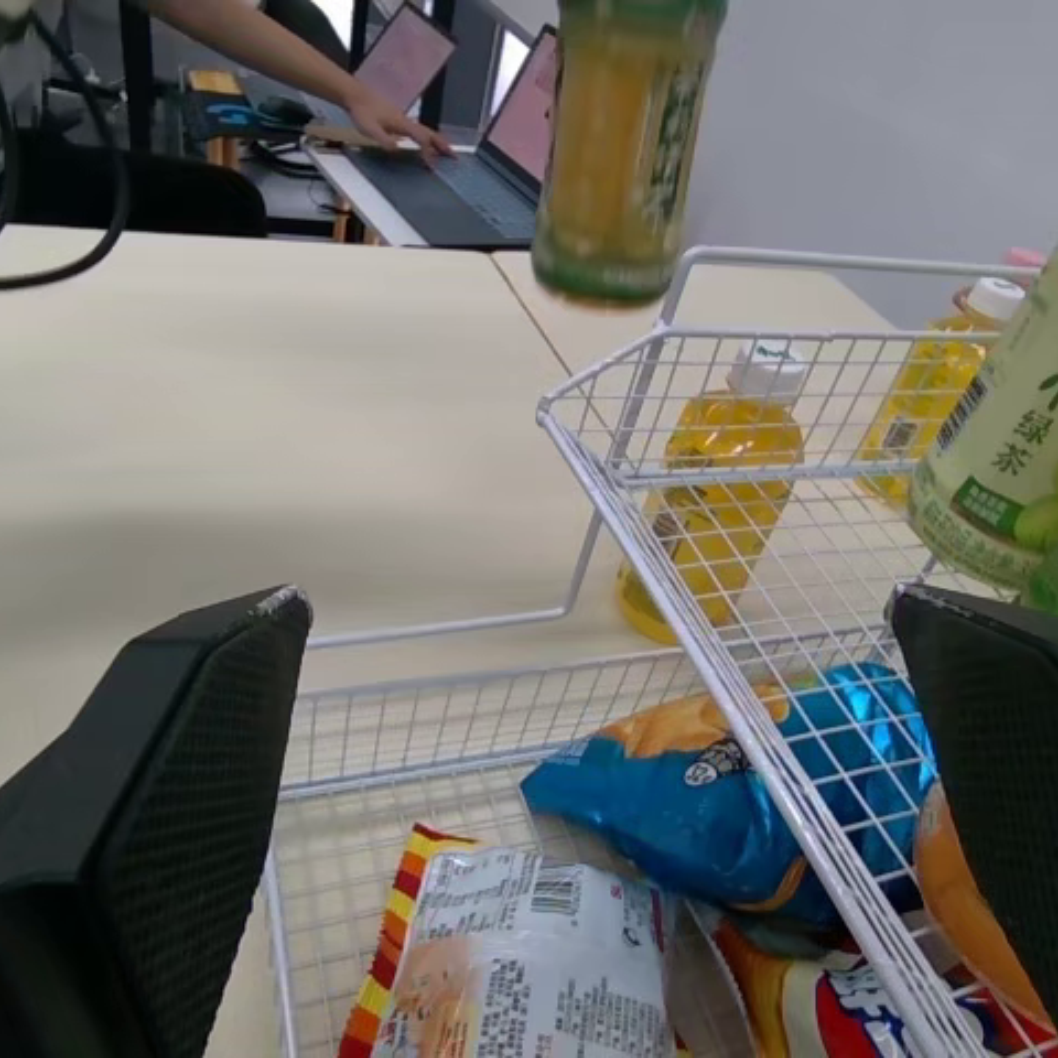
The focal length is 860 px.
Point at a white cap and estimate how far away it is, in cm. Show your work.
Position in the image: (768, 373)
Opposite edges: (730, 371), (807, 371)
Size in pixels = 807 - 730 = 77 px
Real size ≈ 3.1 cm
Distance = focal length * real size / size in pixels = 860 * 3.1 / 77 = 34.6 cm
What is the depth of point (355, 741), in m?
0.34
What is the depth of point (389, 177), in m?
1.18
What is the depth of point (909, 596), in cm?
10.4
